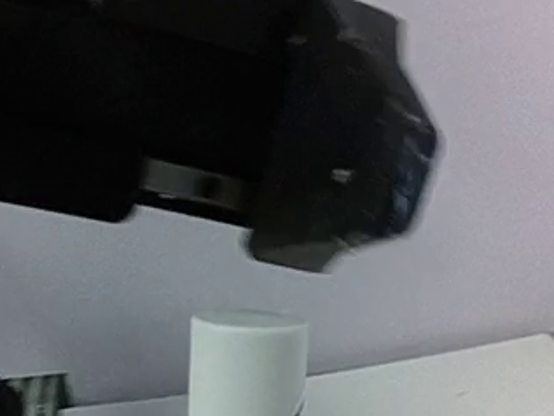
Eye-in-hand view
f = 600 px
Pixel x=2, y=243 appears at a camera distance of 0.67 meters.
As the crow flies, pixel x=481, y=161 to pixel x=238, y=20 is 0.68 meters.
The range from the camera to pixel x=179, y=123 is 0.15 meters.
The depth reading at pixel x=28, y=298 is 0.70 meters.
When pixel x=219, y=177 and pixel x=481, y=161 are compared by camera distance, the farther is pixel x=481, y=161.
